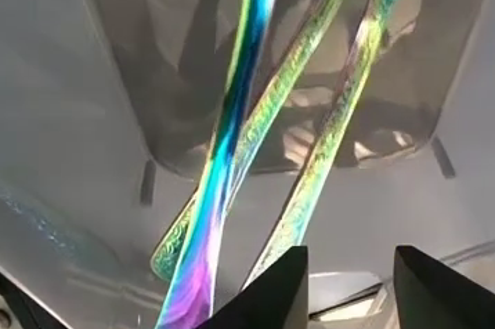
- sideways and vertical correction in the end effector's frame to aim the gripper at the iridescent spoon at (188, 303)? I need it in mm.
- Move 46 mm to the left and 23 mm down.
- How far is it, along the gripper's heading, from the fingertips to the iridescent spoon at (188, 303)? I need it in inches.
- Approximately 0.6 in.
